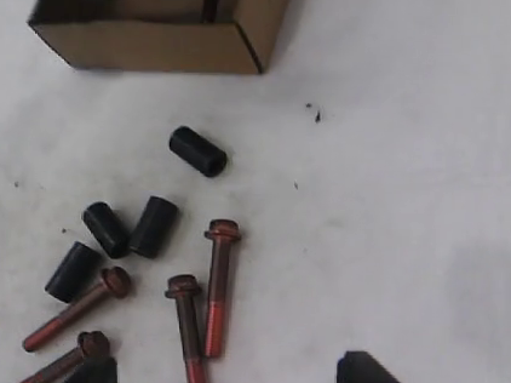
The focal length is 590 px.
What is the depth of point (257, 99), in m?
0.36
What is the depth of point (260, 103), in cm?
35.5
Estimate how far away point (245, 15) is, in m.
0.32
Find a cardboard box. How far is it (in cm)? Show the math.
Pixel: (135, 30)
Edge pixels: (32, 15), (282, 15)
Apparent span = 282 - 32 = 250 px
True span ≈ 15.6 cm
Distance from the camera = focal length · true span / apparent span = 590 · 15.6 / 250 = 36.8 cm
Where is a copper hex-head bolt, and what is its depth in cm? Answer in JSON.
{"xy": [183, 287], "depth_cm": 32.0}
